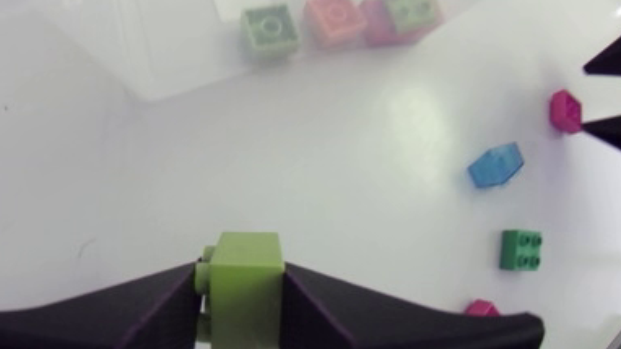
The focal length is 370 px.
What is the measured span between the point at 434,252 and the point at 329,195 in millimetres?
91

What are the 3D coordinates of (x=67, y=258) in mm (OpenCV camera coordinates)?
(-152, 55, 193)

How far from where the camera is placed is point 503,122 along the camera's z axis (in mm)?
288

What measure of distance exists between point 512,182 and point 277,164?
20.2 cm

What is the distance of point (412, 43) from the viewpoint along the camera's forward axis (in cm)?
27.0

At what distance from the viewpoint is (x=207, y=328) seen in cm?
9.9

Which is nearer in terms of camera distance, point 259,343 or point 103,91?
point 259,343

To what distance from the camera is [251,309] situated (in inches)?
3.76

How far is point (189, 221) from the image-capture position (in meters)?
0.216

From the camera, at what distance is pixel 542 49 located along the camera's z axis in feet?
1.057

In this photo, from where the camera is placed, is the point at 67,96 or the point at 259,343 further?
the point at 67,96

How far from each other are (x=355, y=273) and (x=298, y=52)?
0.150 metres

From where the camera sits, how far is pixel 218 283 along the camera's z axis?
0.093 m

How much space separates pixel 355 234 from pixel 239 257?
0.497 feet

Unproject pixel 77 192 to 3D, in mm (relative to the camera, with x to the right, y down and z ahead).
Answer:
(-147, 12, 200)

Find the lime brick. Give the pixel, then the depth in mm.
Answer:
[244, 292], 94 mm

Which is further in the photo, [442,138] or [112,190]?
[442,138]

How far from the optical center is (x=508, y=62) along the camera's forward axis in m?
0.302
